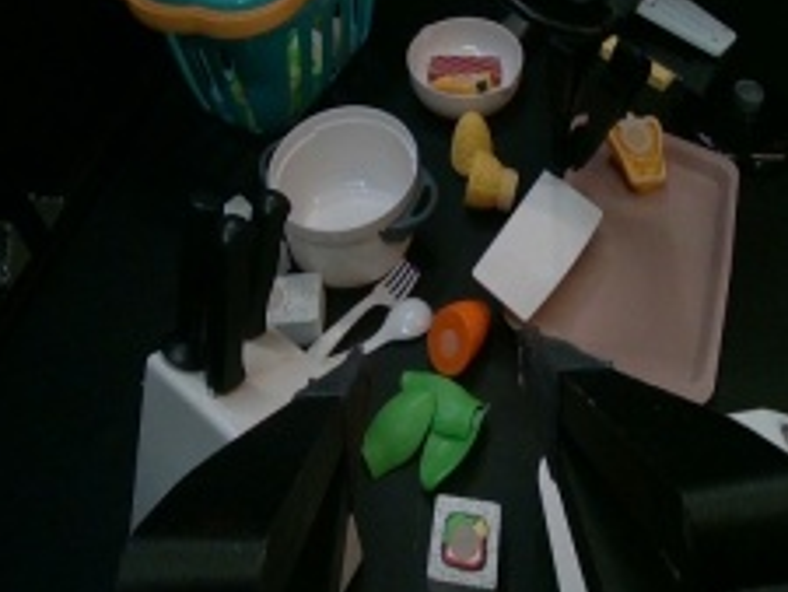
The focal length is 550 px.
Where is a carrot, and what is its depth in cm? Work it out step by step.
Position in the image: (453, 338)
Edges: (429, 338), (485, 338)
Size in pixels = 485 - 429 = 56 px
Physical size ~ 4.1 cm
Depth = focal length * physical size / size in pixels = 550 * 4.1 / 56 = 40.3 cm
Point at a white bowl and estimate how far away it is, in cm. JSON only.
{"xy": [351, 169], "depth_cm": 50.8}
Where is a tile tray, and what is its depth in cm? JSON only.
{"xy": [660, 281], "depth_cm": 44.7}
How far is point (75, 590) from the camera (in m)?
0.349
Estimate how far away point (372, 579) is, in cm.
34.3
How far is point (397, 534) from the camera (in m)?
0.356
